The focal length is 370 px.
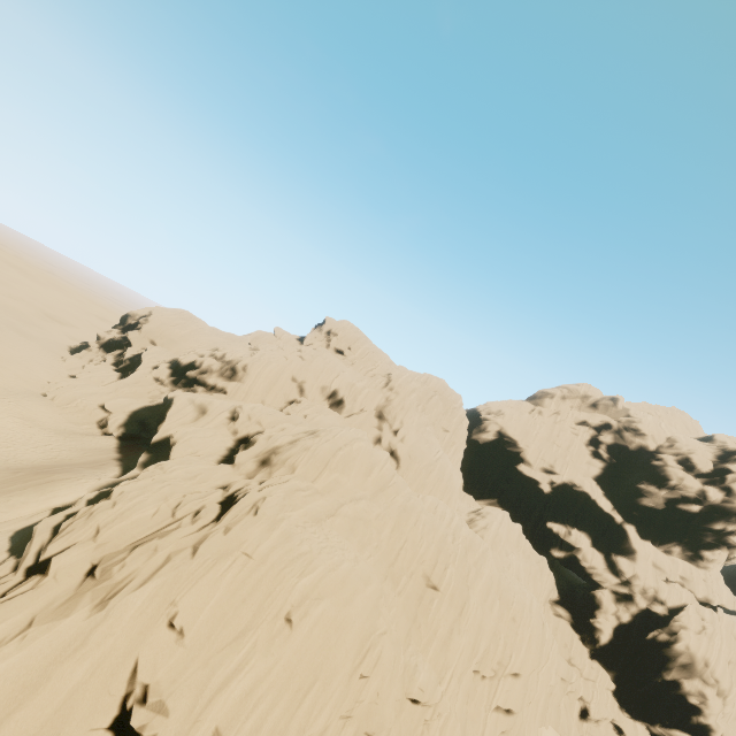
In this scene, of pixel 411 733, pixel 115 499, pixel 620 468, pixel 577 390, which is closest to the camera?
pixel 115 499

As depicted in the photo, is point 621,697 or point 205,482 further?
point 621,697

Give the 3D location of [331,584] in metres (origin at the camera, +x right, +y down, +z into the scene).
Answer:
(-1.55, 9.29, 15.77)

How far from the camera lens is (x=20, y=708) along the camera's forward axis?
428 inches

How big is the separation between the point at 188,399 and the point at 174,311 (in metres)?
38.6

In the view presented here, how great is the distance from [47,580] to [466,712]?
94.2ft

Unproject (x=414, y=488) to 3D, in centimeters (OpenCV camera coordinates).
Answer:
(493, 1273, 3897)

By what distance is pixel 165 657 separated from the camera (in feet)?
41.0

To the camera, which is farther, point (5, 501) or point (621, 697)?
point (621, 697)

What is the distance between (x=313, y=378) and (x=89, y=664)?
32.0 metres

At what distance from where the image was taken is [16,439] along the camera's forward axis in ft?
90.8

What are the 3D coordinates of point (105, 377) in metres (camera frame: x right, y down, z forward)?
(-33.38, 1.24, 46.75)

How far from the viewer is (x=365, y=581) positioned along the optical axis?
57.8 feet

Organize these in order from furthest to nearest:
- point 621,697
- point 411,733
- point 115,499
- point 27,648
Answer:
1. point 621,697
2. point 411,733
3. point 115,499
4. point 27,648

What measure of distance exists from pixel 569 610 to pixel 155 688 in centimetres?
4787

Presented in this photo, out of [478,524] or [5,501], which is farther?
[478,524]

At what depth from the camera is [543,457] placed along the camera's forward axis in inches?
2169

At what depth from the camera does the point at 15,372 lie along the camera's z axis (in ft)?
128

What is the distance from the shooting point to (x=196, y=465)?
22859 millimetres

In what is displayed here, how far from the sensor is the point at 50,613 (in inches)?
498

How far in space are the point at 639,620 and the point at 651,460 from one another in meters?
20.8

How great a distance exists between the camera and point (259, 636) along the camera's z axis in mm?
13609

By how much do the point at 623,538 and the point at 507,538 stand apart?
1537 cm
